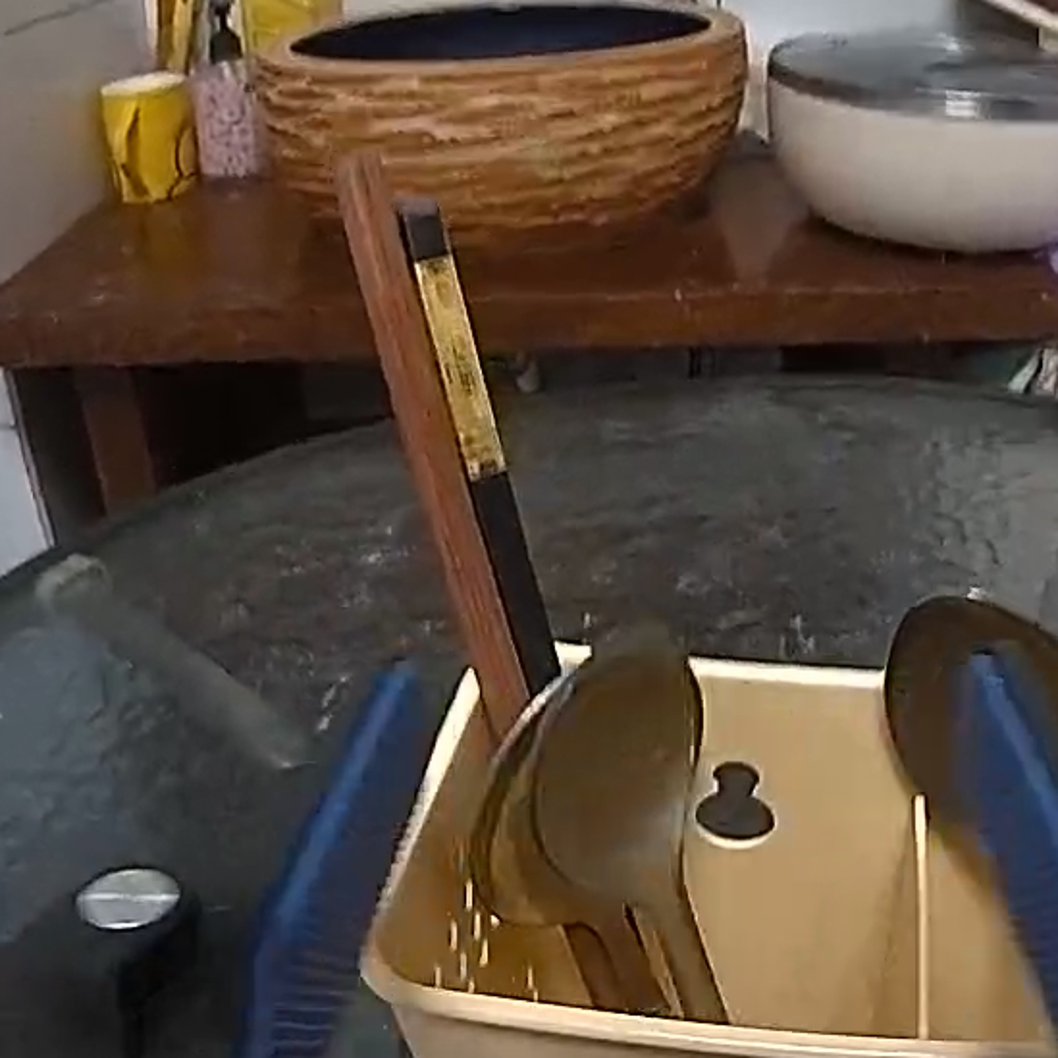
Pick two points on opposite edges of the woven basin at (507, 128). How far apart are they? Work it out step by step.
Actual span: about 34.9 cm
Opposite edges: (260, 137), (738, 121)
Span in the image = sqrt((738 - 260)^2 + (137 - 121)^2) = 478 px
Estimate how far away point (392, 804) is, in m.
0.100
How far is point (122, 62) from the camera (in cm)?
102.1
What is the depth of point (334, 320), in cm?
75.4
